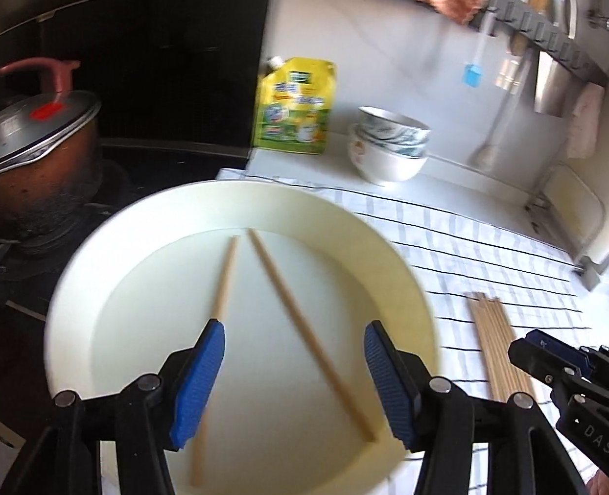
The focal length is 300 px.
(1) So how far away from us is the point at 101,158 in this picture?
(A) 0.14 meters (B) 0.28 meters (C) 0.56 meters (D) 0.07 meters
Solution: (B) 0.28 meters
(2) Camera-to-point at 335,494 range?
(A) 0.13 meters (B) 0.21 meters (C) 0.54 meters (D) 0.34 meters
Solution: (A) 0.13 meters
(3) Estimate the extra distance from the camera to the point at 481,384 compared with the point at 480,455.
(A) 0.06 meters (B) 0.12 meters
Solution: (A) 0.06 meters
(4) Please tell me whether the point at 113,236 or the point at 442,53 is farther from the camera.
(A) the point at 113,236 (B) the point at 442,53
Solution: (B) the point at 442,53
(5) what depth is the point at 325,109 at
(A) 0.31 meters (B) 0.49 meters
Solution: (B) 0.49 meters
